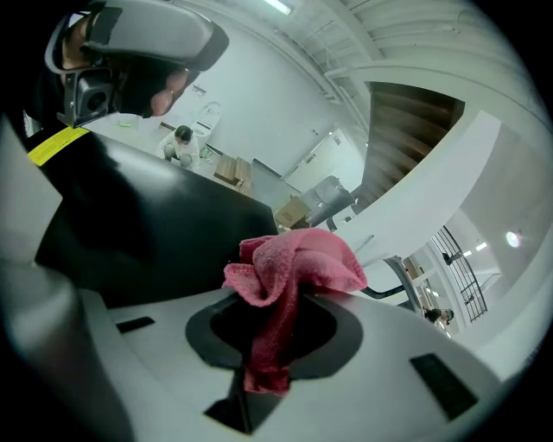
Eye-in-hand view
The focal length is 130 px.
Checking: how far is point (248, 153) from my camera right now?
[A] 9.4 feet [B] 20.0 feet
A
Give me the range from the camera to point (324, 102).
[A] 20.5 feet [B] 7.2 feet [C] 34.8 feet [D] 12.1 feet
B
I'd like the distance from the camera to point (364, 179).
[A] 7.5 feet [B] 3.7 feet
A
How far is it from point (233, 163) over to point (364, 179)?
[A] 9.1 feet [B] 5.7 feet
A
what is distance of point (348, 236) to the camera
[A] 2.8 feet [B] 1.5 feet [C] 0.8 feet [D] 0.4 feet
A
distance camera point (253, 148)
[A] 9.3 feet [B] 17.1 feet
A
